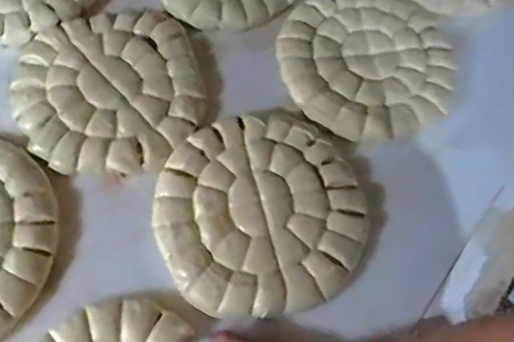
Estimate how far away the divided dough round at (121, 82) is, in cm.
71.2
